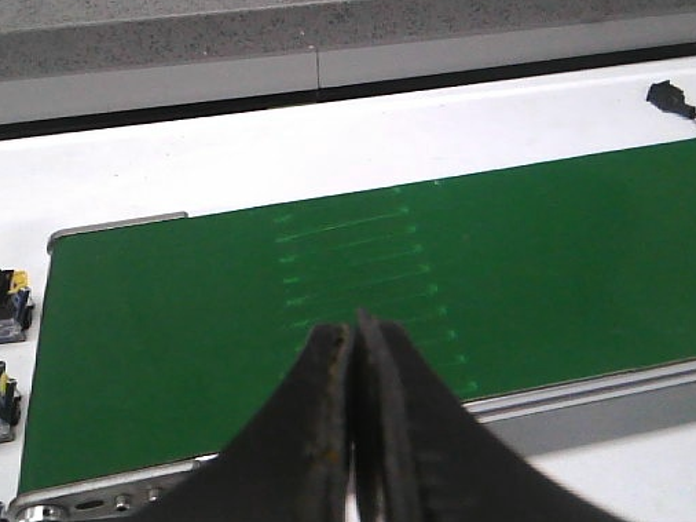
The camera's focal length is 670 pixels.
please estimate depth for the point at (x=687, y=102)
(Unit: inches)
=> 22.3 inches
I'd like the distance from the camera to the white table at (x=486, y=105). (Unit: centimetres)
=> 57.2 centimetres
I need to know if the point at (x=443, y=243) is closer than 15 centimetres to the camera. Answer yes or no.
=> no
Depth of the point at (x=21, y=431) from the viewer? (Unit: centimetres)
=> 38.7 centimetres
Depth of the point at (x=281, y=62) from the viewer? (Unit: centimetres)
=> 54.8 centimetres
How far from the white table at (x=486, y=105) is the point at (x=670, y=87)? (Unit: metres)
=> 0.154 metres
